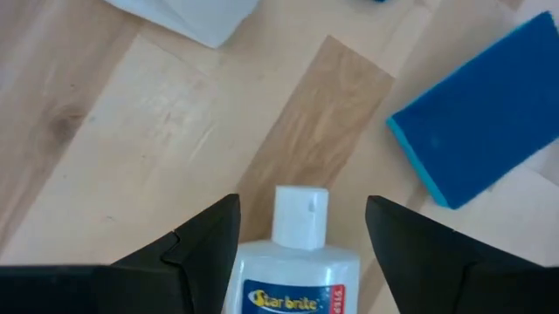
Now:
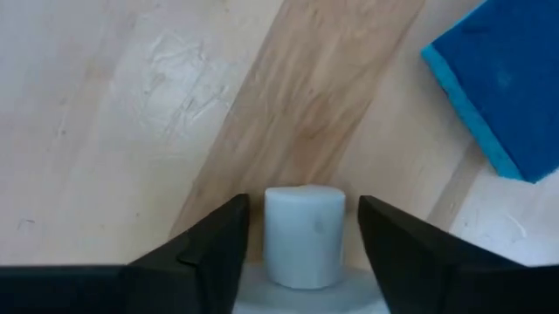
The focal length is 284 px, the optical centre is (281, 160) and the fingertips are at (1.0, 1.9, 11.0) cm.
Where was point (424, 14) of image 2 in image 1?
[388, 97]
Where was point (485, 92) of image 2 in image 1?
[425, 150]
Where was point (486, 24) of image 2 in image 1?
[427, 108]
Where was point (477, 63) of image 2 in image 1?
[420, 131]
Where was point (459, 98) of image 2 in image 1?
[410, 152]
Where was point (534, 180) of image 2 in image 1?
[455, 208]
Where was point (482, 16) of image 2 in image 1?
[425, 102]
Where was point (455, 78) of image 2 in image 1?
[406, 139]
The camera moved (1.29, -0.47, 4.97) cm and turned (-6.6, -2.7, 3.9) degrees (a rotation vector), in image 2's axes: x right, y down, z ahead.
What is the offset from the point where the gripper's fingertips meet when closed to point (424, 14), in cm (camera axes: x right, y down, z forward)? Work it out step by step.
In image 1: (388, 97)
Lens distortion: small
Without the rotation = (388, 97) rotated by (6.6, 2.7, -3.9) degrees = (402, 52)
Disparity in y = 52 - 14 = 38 px
Pixels from centre = 52 - 160 = -108 px
Depth = (focal length * move down - pixels from centre * move ahead) / disparity = (284 * (-0.47) - (-108) * 4.97) / 38 = (-133.48 - (-536.76)) / 38 = 403.28 / 38 = 10.6 cm
Right of the camera = (x - centre x) * depth / focal length = (424 - 281) * 10.6 / 284 = 5.3 cm
Down from the camera = (y - centre y) * depth / focal length = (14 - 160) * 10.6 / 284 = -5.4 cm
From the fingertips = (right, down, depth) - fingertips = (5.3, -5.4, 10.6) - (1.0, 1.9, 11.0) = (4.3, -7.3, -0.4) cm
Would closing now pinch that exact spot? no
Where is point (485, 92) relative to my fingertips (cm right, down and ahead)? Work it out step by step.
In image 1: (425, 150)
Lens distortion: small
Without the rotation = (425, 150) rotated by (6.6, 2.7, -3.9) degrees = (442, 106)
Disparity in x = 442 - 485 = -43 px
Pixels from centre = 442 - 281 = 161 px
Depth = (focal length * move right - pixels from centre * move ahead) / disparity = (284 * 1.29 - 161 * 4.97) / (-43) = (366.36 - 800.17) / (-43) = -433.81 / (-43) = 10.1 cm
Right of the camera = (x - centre x) * depth / focal length = (485 - 281) * 10.1 / 284 = 7.3 cm
Down from the camera = (y - centre y) * depth / focal length = (92 - 160) * 10.1 / 284 = -2.4 cm
From the fingertips = (right, down, depth) - fingertips = (7.3, -2.4, 10.1) - (1.0, 1.9, 11.0) = (6.3, -4.3, -0.9) cm
Would closing now pinch that exact spot? no
